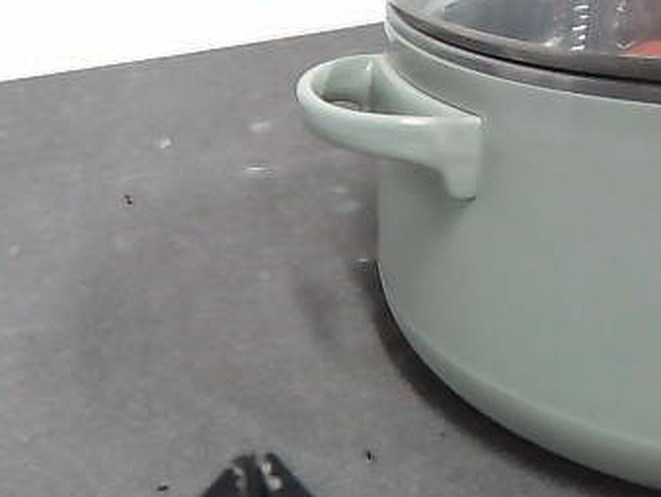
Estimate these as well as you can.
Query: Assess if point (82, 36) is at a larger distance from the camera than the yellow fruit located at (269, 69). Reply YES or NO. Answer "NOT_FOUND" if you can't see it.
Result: NOT_FOUND
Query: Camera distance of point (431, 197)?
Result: 27.6 cm
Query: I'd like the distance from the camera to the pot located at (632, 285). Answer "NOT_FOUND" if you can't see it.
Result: 23.5 cm
